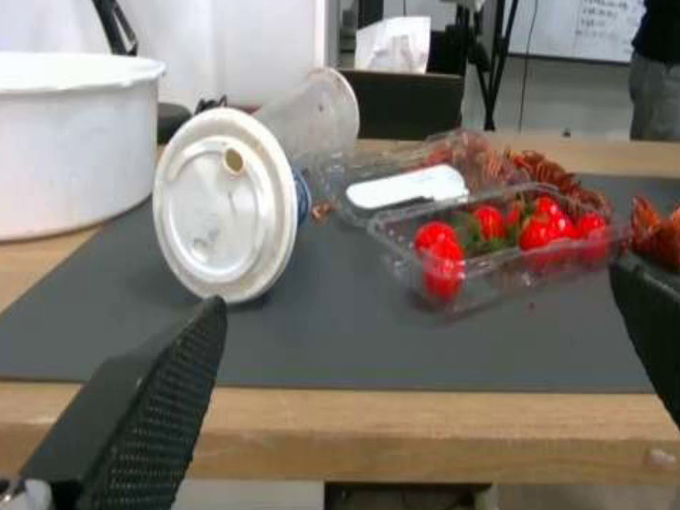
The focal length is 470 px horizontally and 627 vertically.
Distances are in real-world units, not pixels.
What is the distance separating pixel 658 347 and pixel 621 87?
294.3 cm

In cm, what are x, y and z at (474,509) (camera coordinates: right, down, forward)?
(35.0, 49.7, 117.5)

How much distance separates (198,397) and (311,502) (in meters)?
1.101

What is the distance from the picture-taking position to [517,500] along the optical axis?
1.197 metres

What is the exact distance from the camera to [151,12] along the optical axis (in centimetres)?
80.3

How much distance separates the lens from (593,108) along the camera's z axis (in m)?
2.576

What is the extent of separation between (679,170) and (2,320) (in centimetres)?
77.4

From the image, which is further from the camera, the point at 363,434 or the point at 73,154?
the point at 73,154

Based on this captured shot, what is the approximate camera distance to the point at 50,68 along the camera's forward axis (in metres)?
0.515

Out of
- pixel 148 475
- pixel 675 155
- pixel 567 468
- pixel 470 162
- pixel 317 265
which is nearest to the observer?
pixel 148 475

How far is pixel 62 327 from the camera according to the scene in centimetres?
27.4

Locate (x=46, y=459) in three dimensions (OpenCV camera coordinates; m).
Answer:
(-0.043, 0.023, 0.071)

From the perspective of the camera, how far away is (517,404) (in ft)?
0.731

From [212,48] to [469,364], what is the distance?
0.705m

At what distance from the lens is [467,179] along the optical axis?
0.459 metres

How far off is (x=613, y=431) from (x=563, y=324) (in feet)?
0.268

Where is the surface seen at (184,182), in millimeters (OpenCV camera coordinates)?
(-90, -32, 277)

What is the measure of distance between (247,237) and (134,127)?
191 millimetres

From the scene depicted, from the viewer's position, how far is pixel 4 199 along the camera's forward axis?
35.2cm

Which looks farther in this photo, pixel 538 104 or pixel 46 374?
pixel 538 104

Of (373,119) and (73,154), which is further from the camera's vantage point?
(373,119)

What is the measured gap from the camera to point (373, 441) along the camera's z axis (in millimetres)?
207

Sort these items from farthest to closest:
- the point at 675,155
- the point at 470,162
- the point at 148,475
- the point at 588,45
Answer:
the point at 588,45 → the point at 675,155 → the point at 470,162 → the point at 148,475
